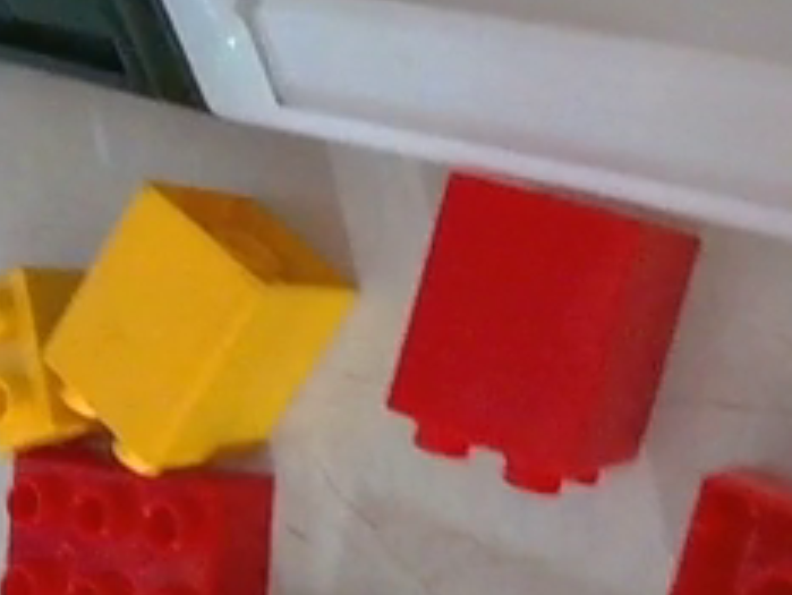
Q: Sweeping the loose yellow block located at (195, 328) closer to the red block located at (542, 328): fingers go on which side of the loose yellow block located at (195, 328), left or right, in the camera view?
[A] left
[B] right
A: [A] left
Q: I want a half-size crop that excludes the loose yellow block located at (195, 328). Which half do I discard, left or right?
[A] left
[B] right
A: [A] left
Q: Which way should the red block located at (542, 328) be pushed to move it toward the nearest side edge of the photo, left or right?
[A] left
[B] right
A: [B] right
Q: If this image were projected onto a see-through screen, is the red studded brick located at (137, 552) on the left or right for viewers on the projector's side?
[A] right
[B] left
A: [B] left
